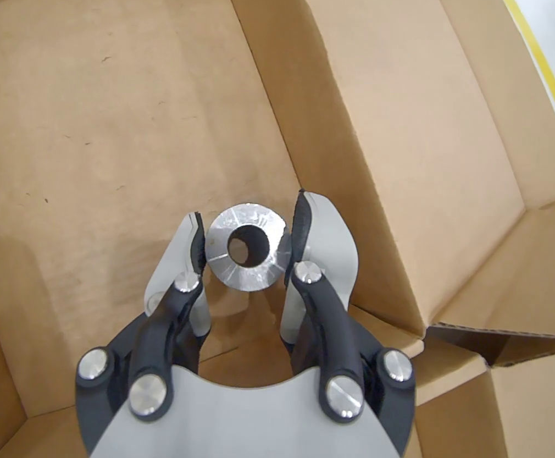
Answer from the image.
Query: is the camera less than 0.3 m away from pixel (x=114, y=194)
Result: Yes.
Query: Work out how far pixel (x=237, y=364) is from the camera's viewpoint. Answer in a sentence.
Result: Its depth is about 0.149 m.
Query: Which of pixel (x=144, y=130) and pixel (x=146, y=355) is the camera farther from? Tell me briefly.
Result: Looks like pixel (x=144, y=130).
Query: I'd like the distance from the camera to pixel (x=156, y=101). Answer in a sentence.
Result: The camera is 0.157 m from pixel (x=156, y=101).
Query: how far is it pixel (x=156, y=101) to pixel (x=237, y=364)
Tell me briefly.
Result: 0.167 m
